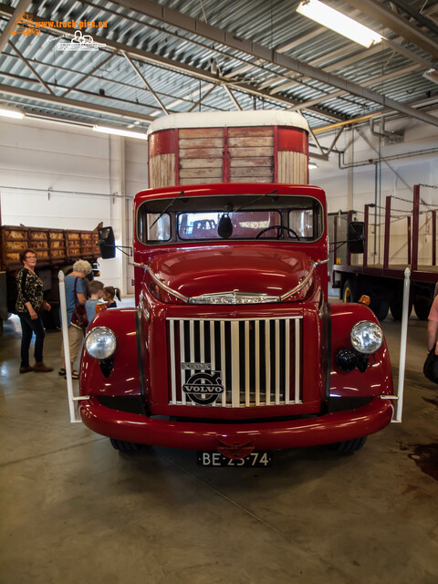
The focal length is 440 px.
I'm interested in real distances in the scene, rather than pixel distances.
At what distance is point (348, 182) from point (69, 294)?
42.0 ft

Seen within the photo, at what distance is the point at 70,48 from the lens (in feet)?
30.1

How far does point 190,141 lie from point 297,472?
385cm

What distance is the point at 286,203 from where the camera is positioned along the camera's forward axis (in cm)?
383

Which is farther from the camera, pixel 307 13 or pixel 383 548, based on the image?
pixel 307 13

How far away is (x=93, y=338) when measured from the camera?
9.62ft

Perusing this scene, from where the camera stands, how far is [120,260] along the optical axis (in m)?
16.9

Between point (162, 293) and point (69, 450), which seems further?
point (69, 450)

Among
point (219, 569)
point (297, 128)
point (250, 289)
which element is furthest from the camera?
point (297, 128)

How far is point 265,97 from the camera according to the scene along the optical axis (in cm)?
1123

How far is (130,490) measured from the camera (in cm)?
303

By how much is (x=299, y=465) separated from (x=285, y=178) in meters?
3.33

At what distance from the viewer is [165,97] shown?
12.7 metres

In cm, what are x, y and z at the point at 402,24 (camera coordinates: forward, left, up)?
(700, -293, 427)

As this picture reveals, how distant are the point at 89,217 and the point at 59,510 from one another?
46.8ft

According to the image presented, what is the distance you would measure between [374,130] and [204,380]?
14562 millimetres

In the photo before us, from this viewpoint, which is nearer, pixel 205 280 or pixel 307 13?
pixel 205 280

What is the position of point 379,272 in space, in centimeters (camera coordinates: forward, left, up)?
(889, -324, 40)

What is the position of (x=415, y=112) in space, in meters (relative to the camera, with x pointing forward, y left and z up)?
(12.06, -5.40, 4.93)

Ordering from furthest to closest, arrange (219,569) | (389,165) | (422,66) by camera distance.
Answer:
1. (389,165)
2. (422,66)
3. (219,569)

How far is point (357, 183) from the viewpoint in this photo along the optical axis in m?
15.6

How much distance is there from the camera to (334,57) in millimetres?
9719

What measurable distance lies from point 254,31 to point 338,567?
9319mm
